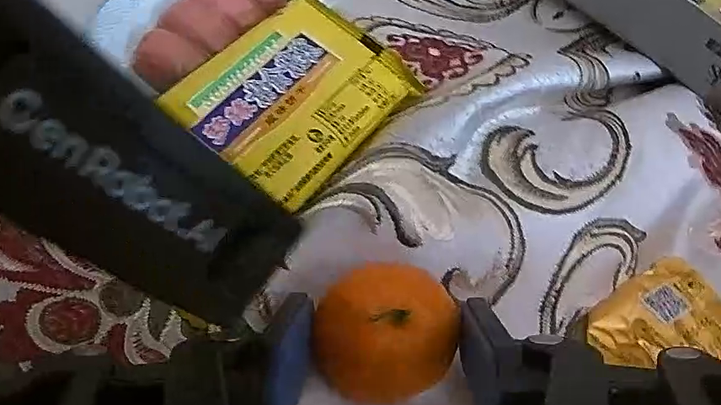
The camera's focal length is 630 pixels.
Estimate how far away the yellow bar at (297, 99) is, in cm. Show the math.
True size ≈ 5.2 cm
Endpoints: (239, 38), (352, 157)
Size in pixels = √((352 - 239)² + (157 - 38)²) = 164 px
Depth = focal length × true size / size in pixels = 630 × 5.2 / 164 = 20.0 cm
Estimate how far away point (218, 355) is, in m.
0.091
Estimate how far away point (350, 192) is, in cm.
18.1
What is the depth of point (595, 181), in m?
0.204
